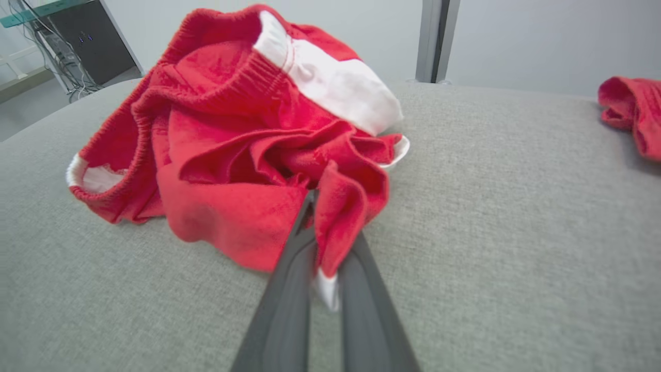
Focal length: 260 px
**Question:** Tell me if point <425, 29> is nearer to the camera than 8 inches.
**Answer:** No.

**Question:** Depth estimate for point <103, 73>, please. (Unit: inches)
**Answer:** 65.4 inches.

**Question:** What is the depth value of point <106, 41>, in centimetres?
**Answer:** 164.1 centimetres.

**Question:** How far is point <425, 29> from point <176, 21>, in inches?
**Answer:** 27.1 inches.

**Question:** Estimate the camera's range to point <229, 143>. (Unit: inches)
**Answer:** 4.5 inches.

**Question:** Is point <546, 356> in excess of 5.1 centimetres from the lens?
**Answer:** Yes.

